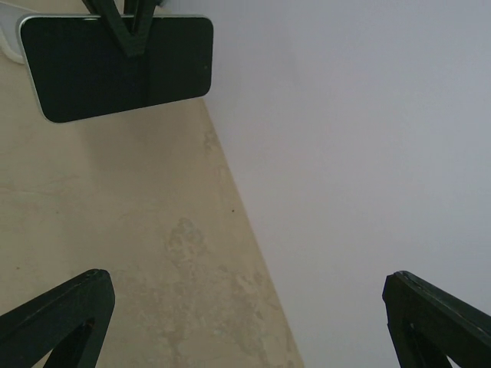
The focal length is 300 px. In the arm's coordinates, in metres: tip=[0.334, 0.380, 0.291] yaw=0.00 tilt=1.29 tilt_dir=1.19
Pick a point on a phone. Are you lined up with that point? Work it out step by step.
Phone: pixel (84, 77)
Where the gripper would land, going straight down: left of the image
Gap right in the image: about -0.051 m (measured in the arm's xy plane; from this camera angle, the point appears right of the landing spot)
Gap up in the image: about 0.159 m
Image right, in the arm's axes = (cos(yaw), sin(yaw)) = (cos(0.00), sin(0.00)) = (1.000, 0.000)
Image up, in the arm's axes = (-sin(yaw), cos(yaw)) = (0.000, 1.000)
Move = gap right * image right + gap up * image up = -0.051 * (1.000, 0.000) + 0.159 * (0.000, 1.000) = (-0.051, 0.159) m
New position = tip + move = (0.334, 0.380) + (-0.051, 0.159) = (0.283, 0.539) m
Distance to move = sqrt((-0.051)^2 + 0.159^2) = 0.167 m
Lined up (within 0.02 m)? 0.167 >= 0.02, so no
